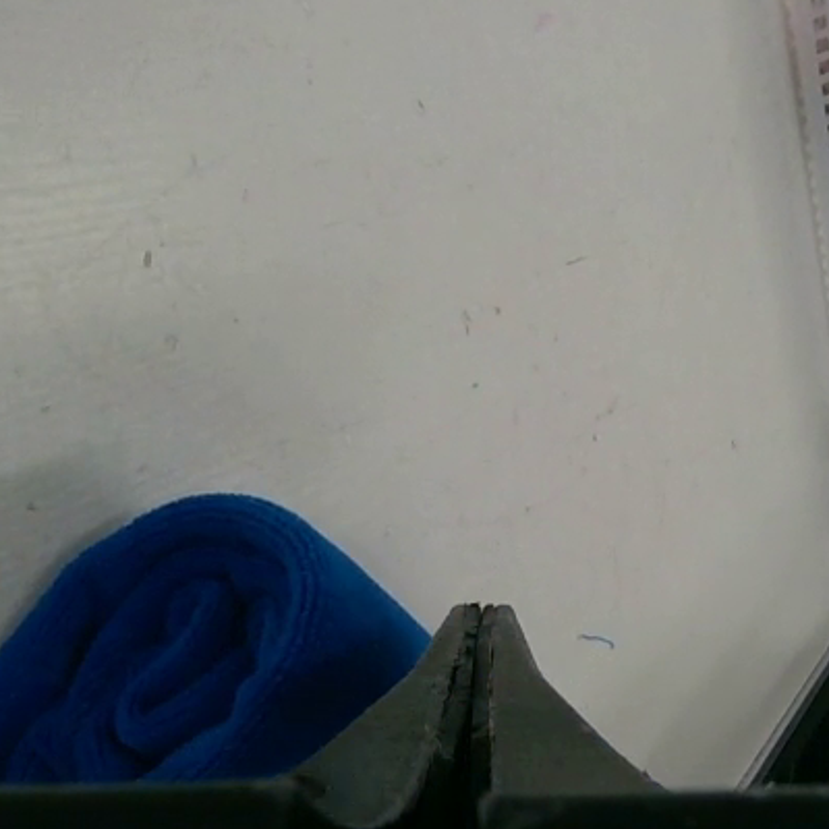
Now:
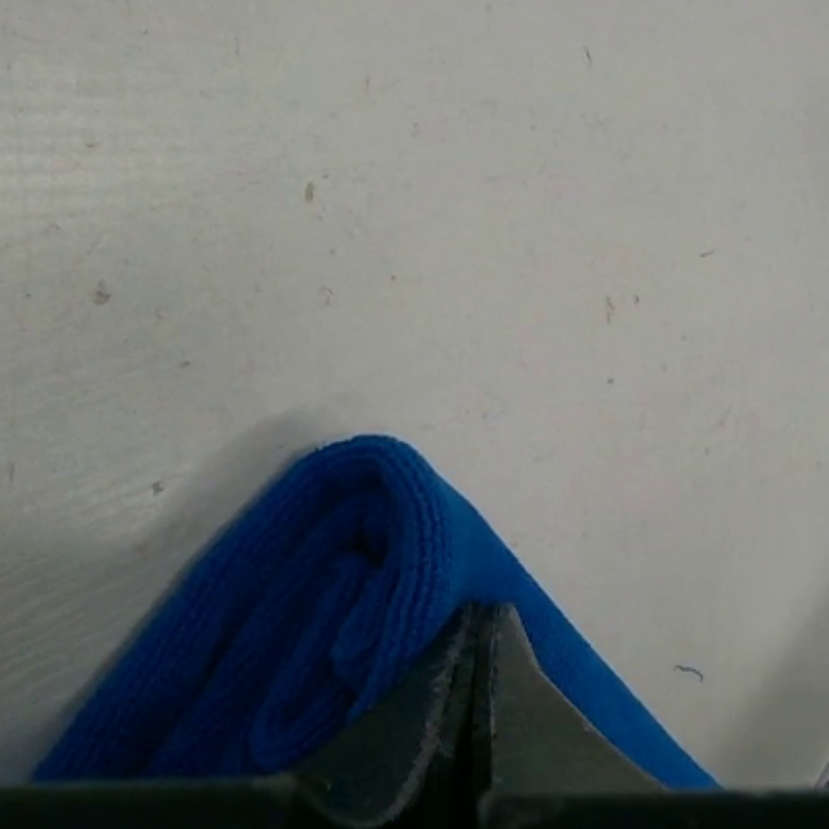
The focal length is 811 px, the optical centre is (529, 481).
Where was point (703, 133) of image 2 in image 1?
[558, 154]
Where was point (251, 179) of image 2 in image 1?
[92, 256]
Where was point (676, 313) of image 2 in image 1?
[544, 318]
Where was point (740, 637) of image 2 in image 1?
[655, 607]
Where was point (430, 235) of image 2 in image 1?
[269, 280]
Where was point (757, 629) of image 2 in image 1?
[674, 598]
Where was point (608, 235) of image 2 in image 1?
[459, 258]
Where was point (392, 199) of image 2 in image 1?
[228, 255]
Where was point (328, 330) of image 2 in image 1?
[176, 369]
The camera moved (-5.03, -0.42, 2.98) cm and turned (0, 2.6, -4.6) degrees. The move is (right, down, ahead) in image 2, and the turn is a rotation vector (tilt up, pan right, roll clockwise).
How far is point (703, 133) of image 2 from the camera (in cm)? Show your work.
In image 1: (558, 154)
Lens distortion: small
Corrected for the turn = (558, 154) rotated by (0, -2.6, 4.6) degrees = (547, 156)
Shift in x = 547 - 703 = -156 px
Pixels from centre = 547 - 529 = 18 px
Depth = (focal length * move right - pixels from centre * move ahead) / shift = (811 * (-5.03) - 18 * 2.98) / (-156) = (-4079.33 - 53.64) / (-156) = -4132.97 / (-156) = 26.5 cm
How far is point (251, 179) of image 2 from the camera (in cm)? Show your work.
In image 1: (92, 256)
Lens distortion: small
Corrected for the turn = (92, 256) rotated by (0, -2.6, 4.6) degrees = (64, 214)
Shift in x = 64 - 251 = -187 px
Pixels from centre = 64 - 529 = -465 px
Depth = (focal length * move right - pixels from centre * move ahead) / shift = (811 * (-5.03) - (-465) * 2.98) / (-187) = (-4079.33 - (-1385.7)) / (-187) = -2693.63 / (-187) = 14.4 cm
